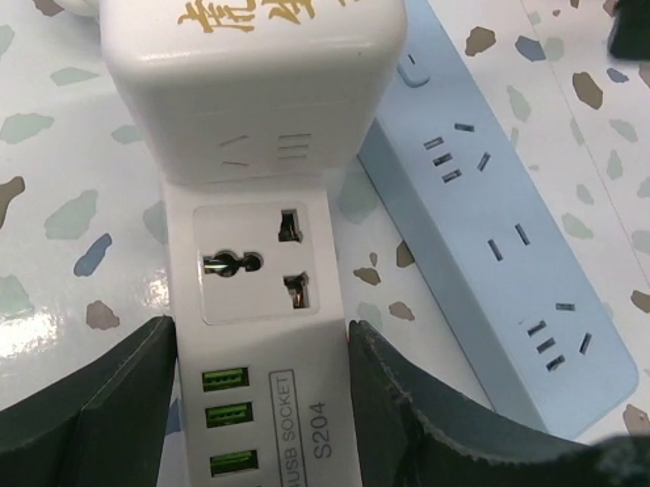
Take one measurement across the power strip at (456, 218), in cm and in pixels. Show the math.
Real size ≈ 4.9 cm
Opposite edges: (408, 245), (530, 177)
Apparent size = √((530 − 408)² + (245 − 177)²) = 140 px
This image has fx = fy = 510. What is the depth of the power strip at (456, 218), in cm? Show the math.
Distance from the camera = focal length × real size / apparent size = 510 × 4.9 / 140 = 17.9 cm
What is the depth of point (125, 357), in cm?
11.0
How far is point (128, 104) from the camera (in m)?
0.101
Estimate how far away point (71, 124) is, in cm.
17.5
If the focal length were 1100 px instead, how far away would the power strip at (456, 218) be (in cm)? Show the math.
Distance from the camera = focal length × real size / apparent size = 1100 × 4.9 / 140 = 38.5 cm
